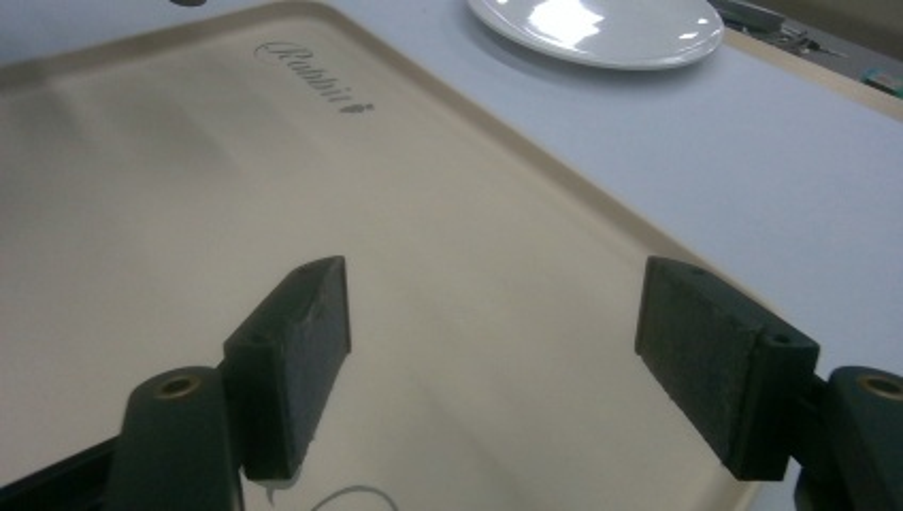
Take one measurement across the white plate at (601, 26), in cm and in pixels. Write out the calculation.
Physical size ≈ 17.1 cm
Edge pixels: (501, 35), (723, 35)
Apparent size = 723 − 501 = 222 px
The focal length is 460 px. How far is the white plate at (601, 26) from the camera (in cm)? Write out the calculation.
Depth = focal length × physical size ÷ apparent size = 460 × 17.1 ÷ 222 = 35.4 cm
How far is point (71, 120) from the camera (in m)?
0.239
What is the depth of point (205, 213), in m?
0.209
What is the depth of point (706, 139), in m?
0.283
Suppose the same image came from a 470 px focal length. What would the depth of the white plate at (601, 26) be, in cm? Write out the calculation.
Depth = focal length × physical size ÷ apparent size = 470 × 17.1 ÷ 222 = 36.2 cm
